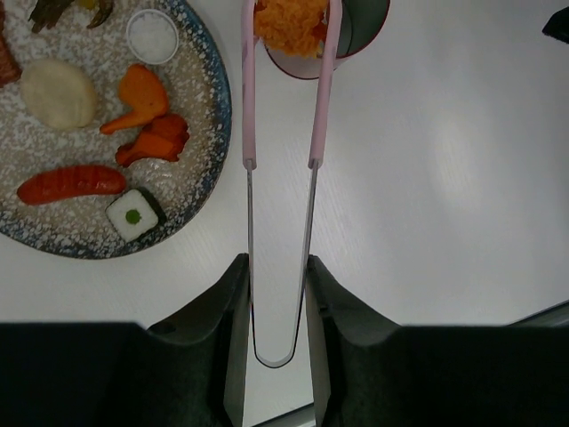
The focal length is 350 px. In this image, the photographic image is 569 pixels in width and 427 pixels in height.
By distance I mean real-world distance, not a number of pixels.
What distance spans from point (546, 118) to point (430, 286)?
223mm

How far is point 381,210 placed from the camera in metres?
0.380

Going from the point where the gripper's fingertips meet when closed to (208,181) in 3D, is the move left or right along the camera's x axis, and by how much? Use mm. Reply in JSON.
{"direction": "left", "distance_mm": 73}

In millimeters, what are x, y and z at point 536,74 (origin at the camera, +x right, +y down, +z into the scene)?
(265, -150, 362)

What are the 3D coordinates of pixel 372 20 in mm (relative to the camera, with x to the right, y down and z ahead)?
(63, -142, 249)

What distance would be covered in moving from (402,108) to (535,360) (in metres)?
0.360

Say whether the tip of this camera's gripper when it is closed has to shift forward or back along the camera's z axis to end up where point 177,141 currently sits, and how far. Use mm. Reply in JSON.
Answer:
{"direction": "forward", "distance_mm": 160}

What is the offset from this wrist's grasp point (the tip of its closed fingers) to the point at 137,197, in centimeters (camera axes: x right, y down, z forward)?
(-13.5, -3.7, 17.0)

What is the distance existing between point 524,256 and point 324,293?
0.419 metres

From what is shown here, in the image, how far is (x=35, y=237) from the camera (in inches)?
13.02

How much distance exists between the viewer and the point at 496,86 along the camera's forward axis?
1.182ft

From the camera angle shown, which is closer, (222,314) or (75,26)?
(222,314)

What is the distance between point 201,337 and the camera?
6.3cm

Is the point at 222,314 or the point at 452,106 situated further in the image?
the point at 452,106

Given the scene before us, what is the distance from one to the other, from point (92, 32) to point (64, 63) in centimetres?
5.0

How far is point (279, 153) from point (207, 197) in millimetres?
85

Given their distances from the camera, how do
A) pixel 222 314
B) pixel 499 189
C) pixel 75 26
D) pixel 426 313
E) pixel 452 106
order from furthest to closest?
pixel 426 313 → pixel 499 189 → pixel 452 106 → pixel 75 26 → pixel 222 314

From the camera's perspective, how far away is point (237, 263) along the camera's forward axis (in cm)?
12.9

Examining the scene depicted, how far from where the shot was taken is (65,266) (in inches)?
14.09

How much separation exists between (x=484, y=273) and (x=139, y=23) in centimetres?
44.6

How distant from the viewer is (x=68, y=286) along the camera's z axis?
1.193 ft

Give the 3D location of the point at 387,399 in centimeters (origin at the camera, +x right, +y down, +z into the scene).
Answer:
(1.4, 2.5, 4.6)

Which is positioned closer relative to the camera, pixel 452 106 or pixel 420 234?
pixel 452 106

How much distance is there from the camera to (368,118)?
35.5 centimetres

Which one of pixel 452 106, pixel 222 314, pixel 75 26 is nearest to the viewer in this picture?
pixel 222 314

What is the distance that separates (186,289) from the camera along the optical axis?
0.378 meters

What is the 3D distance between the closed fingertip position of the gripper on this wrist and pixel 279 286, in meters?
0.247
